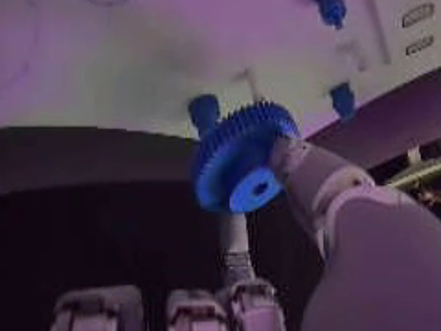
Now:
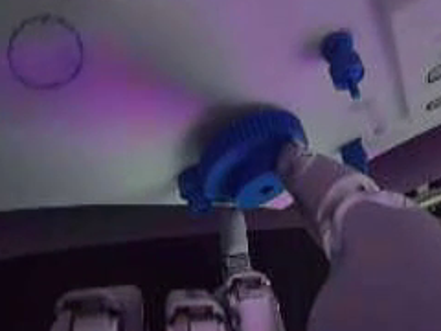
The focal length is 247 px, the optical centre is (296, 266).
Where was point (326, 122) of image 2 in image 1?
[316, 63]
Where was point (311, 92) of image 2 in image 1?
[304, 31]
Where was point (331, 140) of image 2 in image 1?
[322, 81]
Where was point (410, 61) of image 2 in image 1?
[385, 5]
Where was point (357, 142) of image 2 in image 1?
[345, 86]
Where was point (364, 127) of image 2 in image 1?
[351, 69]
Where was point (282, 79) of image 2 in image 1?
[281, 17]
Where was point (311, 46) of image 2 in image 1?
out of view
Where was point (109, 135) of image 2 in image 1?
[140, 54]
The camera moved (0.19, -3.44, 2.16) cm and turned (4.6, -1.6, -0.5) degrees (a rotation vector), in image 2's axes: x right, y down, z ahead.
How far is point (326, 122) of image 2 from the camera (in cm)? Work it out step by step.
Match in image 1: (316, 63)
Lens distortion: too large to triangulate
Estimated depth ~ 14.1 cm
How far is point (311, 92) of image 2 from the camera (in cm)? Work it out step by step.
Match in image 1: (304, 31)
Lens distortion: too large to triangulate
Estimated depth ~ 11.0 cm
